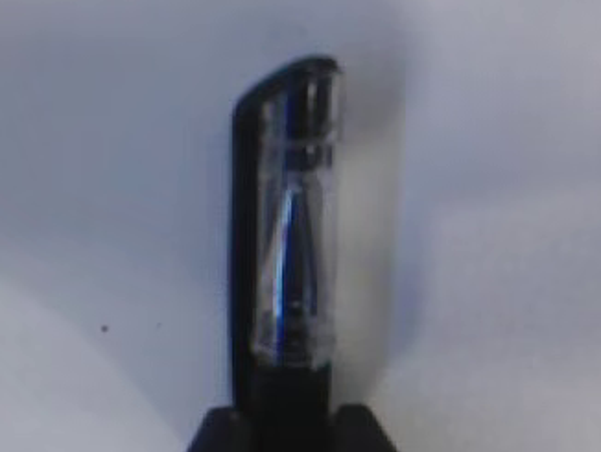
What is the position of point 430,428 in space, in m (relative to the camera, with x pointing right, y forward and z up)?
(0.017, 0.120, -0.027)

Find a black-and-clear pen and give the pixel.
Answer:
(292, 231)

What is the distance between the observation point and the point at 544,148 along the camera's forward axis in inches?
4.13

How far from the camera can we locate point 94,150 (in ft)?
0.378

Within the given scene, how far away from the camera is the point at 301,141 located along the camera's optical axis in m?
0.105

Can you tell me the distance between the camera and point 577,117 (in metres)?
0.103

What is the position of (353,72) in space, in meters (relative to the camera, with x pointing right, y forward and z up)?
(0.006, 0.106, 0.018)

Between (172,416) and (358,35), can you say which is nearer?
(358,35)

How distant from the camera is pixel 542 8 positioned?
100 mm

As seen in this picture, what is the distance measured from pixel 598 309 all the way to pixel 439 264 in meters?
0.020

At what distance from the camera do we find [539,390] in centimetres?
11.5

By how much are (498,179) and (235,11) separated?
0.037 m

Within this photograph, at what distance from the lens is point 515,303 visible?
0.112m

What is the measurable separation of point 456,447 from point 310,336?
0.090ft

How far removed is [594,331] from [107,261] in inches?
2.47

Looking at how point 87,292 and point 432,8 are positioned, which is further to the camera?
point 87,292

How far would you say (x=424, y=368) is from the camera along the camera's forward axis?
0.117 meters
